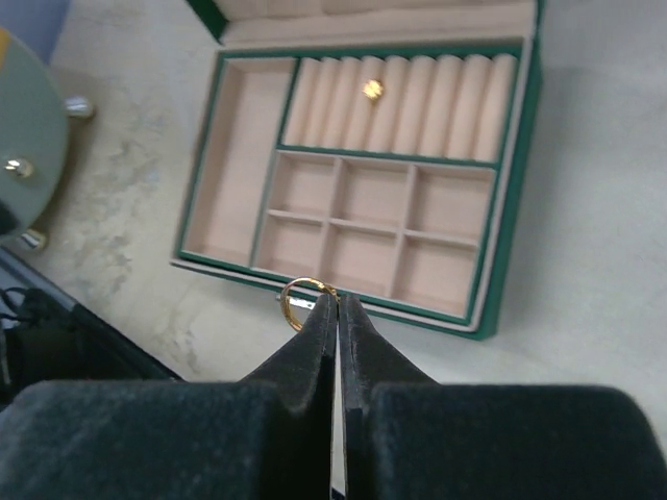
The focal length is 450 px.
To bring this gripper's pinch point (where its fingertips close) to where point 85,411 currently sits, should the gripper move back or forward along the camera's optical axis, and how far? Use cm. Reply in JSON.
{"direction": "back", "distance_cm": 11.7}

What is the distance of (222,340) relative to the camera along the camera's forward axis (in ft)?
1.25

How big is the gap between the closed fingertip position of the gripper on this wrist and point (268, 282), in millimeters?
149

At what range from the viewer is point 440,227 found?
26.6 cm

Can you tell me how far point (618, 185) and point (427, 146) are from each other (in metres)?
0.12

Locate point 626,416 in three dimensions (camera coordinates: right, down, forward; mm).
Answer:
(21, 12, 32)

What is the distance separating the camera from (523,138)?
25.5 centimetres

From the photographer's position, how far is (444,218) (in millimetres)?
265

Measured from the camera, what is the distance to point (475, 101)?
25.4 centimetres

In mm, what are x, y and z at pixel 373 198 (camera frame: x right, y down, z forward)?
(25, -33, 288)

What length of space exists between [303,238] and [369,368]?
22.6 centimetres

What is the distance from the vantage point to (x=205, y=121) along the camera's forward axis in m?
0.34

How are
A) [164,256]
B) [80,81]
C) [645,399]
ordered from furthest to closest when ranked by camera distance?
[80,81] > [164,256] > [645,399]

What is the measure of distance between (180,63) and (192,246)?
0.21m

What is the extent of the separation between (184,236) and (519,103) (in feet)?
0.78

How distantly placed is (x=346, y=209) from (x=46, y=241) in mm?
386

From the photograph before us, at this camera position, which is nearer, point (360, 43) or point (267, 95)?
point (360, 43)

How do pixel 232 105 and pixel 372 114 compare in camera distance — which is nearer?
pixel 372 114

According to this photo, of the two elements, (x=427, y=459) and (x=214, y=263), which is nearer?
(x=427, y=459)

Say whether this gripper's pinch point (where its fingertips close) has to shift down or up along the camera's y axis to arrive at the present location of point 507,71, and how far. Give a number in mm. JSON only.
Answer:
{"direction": "up", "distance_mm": 116}

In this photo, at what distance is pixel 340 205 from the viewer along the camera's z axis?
0.29 meters

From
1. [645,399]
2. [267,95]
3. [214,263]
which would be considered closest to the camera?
[645,399]

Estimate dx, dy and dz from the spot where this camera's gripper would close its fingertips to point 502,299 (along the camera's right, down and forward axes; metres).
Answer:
(0.106, 0.014, 0.136)

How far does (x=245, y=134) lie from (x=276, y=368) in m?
0.29

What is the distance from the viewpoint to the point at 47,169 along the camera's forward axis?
0.46 metres

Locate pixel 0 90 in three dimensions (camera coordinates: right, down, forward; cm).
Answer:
(-30.0, -14.4, 41.1)

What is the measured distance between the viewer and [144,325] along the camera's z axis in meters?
0.42
